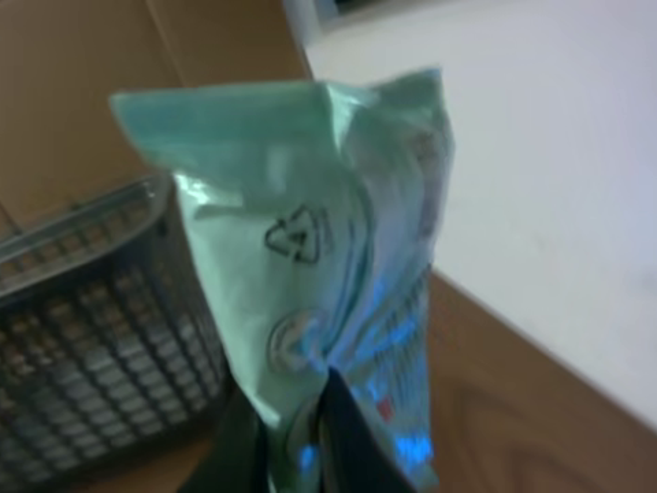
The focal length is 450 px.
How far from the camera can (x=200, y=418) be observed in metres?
0.514

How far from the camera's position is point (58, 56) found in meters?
0.675

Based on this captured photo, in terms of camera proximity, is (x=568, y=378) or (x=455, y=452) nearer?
(x=455, y=452)

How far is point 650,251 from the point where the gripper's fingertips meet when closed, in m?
0.326

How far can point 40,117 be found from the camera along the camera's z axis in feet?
2.290

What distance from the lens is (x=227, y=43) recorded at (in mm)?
750

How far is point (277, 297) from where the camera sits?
0.263 feet

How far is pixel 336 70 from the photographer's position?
72.4cm

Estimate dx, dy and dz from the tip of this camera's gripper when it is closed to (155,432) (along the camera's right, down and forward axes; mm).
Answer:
(-193, 184, 407)

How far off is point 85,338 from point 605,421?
1.606ft

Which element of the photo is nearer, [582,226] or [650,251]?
[650,251]

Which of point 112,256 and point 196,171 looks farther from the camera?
point 112,256

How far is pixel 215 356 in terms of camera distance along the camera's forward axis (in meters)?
0.516

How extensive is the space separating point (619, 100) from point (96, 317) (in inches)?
17.77

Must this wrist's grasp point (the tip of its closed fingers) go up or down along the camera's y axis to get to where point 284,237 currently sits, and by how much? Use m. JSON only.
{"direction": "up", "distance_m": 0.036}

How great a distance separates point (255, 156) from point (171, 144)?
16 mm

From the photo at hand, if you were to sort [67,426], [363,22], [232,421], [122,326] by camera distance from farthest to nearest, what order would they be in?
1. [363,22]
2. [67,426]
3. [122,326]
4. [232,421]

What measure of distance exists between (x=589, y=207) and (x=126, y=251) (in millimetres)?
386

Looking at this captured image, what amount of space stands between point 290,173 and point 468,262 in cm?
53.4

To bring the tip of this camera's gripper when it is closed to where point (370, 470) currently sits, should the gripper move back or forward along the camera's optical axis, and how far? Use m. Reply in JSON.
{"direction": "back", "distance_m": 0.037}

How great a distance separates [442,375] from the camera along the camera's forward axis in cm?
51.5

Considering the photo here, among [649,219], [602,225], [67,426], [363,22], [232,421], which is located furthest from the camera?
[363,22]

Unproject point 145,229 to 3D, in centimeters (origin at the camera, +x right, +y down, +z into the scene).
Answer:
(-17.1, -1.6, 39.8)

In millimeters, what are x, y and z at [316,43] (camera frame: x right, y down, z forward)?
(-21, -344, 749)

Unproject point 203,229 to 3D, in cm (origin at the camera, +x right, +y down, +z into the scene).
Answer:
(-2.3, -0.3, 7.9)

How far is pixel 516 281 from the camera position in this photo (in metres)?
0.499

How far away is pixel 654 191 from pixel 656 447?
0.227m
